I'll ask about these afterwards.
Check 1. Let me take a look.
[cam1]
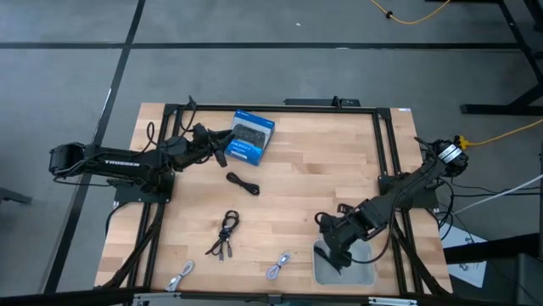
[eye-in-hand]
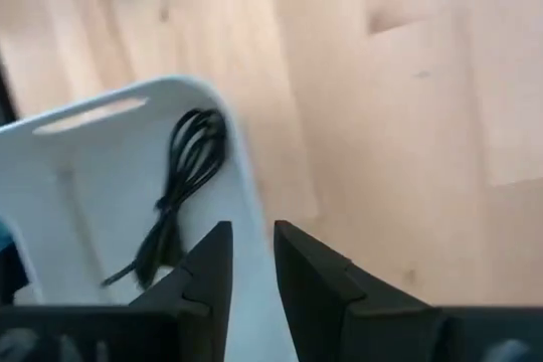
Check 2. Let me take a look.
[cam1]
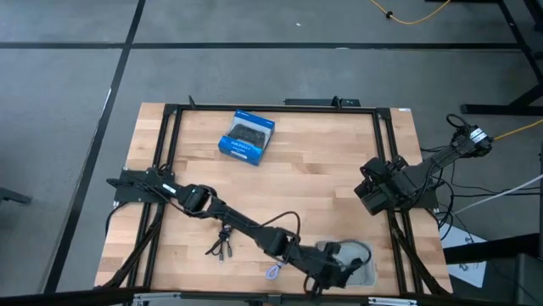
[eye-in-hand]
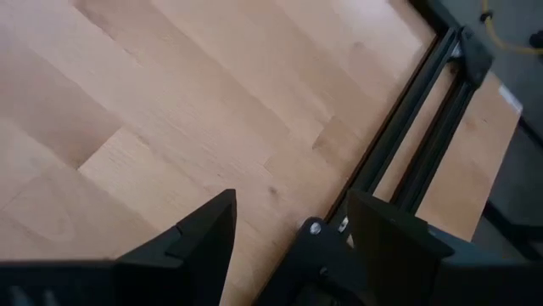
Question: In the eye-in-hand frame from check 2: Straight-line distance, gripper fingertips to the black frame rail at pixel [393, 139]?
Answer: 0.226 metres.

